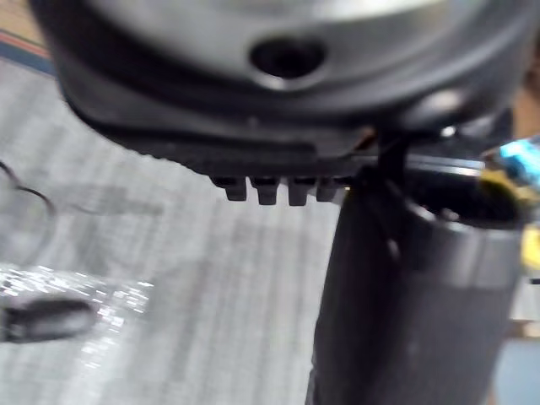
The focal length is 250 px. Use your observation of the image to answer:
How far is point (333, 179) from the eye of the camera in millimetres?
91

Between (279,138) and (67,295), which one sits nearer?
(279,138)

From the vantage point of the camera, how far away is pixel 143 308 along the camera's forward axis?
0.567 metres

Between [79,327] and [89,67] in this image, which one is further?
[79,327]

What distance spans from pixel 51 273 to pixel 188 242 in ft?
0.904

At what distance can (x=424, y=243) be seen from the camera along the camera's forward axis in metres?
0.042

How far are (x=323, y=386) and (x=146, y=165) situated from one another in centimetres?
72.3

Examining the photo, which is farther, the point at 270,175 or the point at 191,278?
the point at 191,278

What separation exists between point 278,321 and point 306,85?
747 mm

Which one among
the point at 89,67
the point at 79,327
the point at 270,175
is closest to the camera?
the point at 89,67

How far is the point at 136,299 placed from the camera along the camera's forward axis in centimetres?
56.5

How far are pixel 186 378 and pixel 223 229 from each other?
1.198 feet

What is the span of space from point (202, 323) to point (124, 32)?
677mm

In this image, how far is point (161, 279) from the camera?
0.600 meters

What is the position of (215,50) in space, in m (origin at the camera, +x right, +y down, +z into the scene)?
(-0.010, -0.026, 0.039)

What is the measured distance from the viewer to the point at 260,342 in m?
0.679

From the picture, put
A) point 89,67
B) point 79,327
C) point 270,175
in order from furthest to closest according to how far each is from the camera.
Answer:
point 79,327
point 270,175
point 89,67

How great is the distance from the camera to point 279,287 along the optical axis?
746mm

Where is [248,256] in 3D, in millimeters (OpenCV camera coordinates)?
(-96, 120, 727)

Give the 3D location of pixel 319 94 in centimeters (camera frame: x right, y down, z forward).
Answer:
(0.7, -2.1, 4.3)

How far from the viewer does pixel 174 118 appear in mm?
48

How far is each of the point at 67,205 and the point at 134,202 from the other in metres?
0.129

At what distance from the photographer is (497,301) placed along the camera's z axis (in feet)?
0.142
